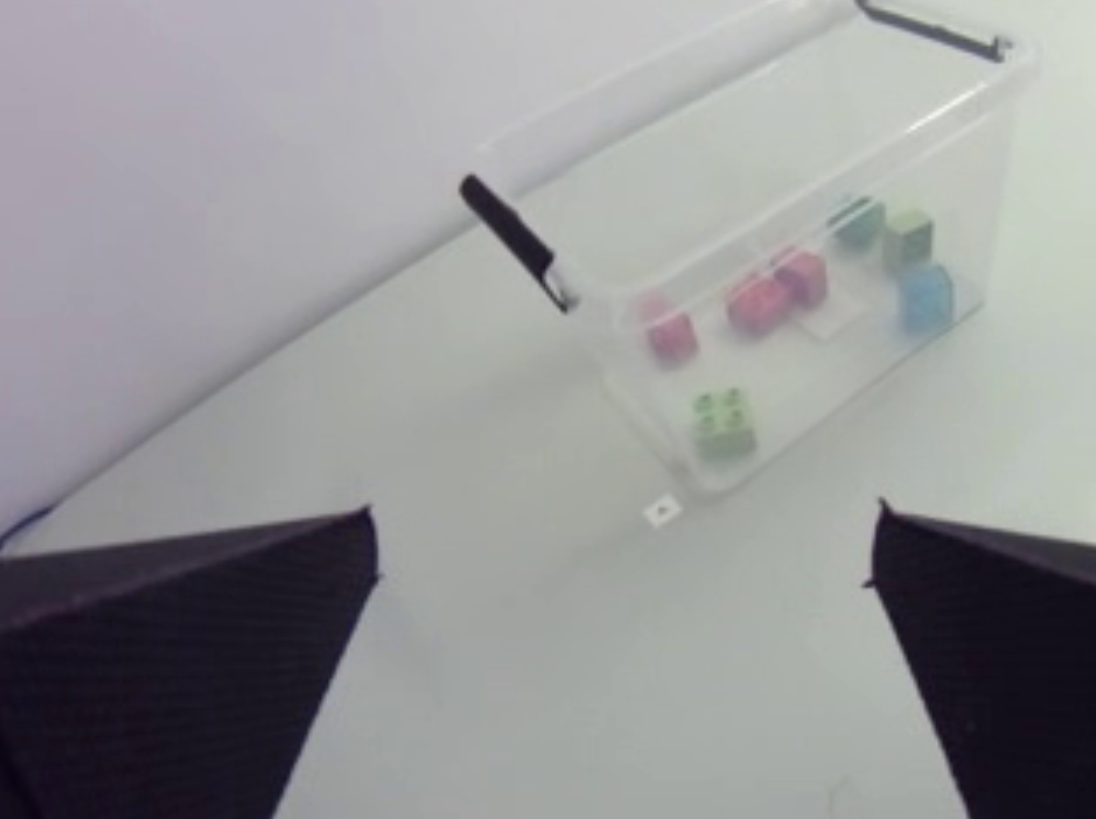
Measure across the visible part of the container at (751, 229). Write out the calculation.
Actual size: about 23.5 cm
Edges: (686, 39), (916, 352)
Size in pixels = sqrt((916 - 686)^2 + (352 - 39)^2) = 388 px
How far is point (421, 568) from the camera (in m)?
0.46
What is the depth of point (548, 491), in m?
0.47
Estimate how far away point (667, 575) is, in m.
0.41
